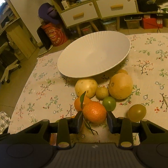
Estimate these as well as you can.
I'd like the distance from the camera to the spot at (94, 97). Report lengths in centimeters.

~23.3 cm.

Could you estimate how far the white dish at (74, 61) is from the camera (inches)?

~12.5 in.

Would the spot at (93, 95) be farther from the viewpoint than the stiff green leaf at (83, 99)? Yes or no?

Yes.

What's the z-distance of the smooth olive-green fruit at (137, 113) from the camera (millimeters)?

~148 mm.

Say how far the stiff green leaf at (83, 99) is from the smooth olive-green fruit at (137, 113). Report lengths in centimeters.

~8.9 cm.

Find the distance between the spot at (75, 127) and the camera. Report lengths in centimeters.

~9.3 cm.

